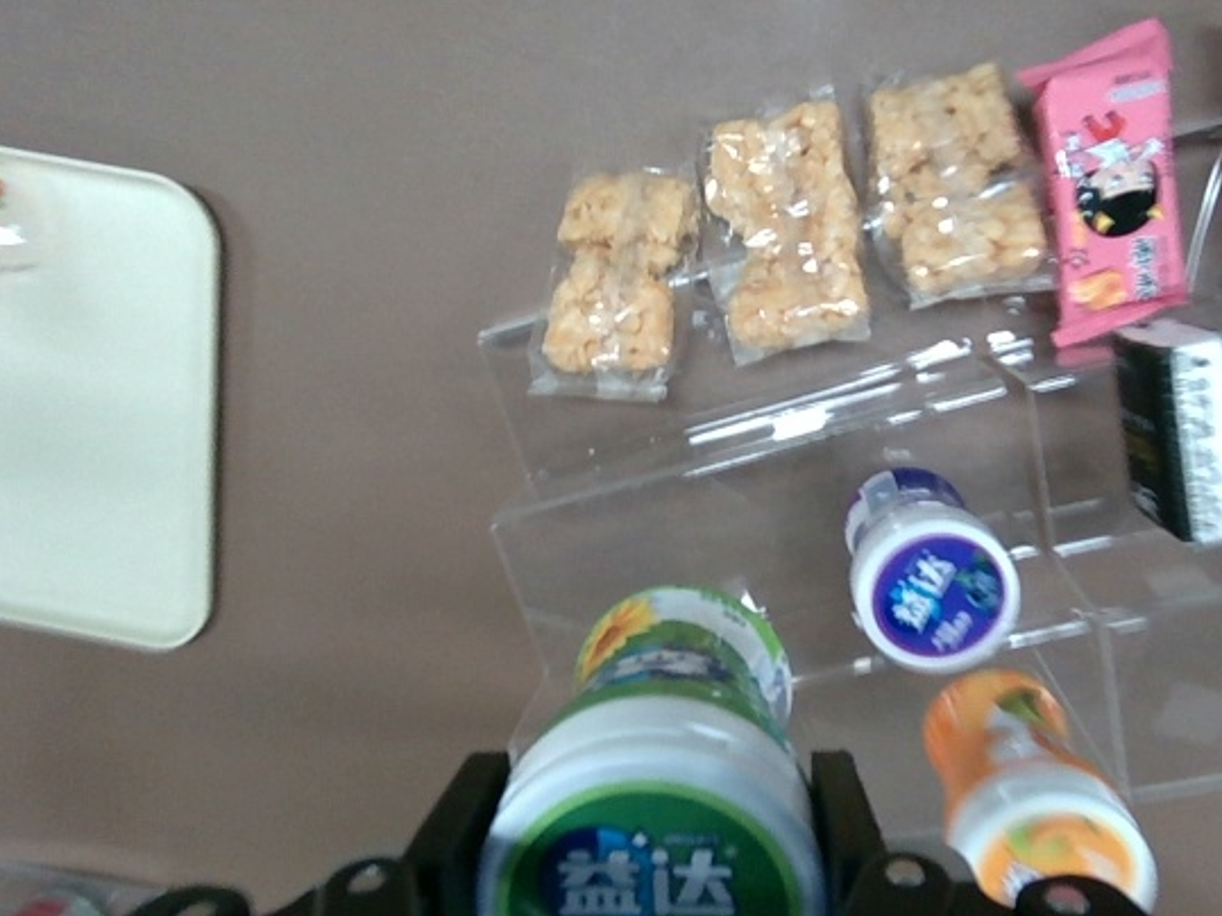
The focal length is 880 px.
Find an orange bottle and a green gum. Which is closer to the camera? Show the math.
Orange bottle: pixel (1016, 796), depth ~ 25.0 cm
Green gum: pixel (651, 858), depth ~ 13.0 cm
Compare the depths: 13.0 < 25.0
Answer: green gum
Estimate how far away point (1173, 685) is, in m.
0.474
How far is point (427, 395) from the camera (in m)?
0.468
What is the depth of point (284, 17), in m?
0.428
